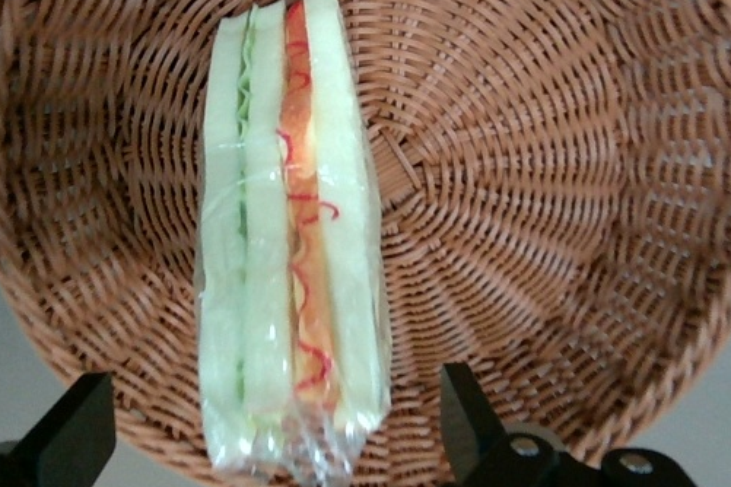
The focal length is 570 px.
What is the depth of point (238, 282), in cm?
16.1
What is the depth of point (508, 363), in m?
0.27
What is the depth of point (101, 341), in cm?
23.8
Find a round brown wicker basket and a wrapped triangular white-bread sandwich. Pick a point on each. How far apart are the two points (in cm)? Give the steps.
Round brown wicker basket: at (591, 113), depth ≈ 23.4 cm
Wrapped triangular white-bread sandwich: at (285, 244), depth ≈ 16.2 cm
Gap across the image ≈ 12.6 cm
Depth gap = 23.4 − 16.2 = 7.2 cm
Distance = √(gap across the image² + depth gap²) = √(12.6² + 7.2²) = 14.5 cm
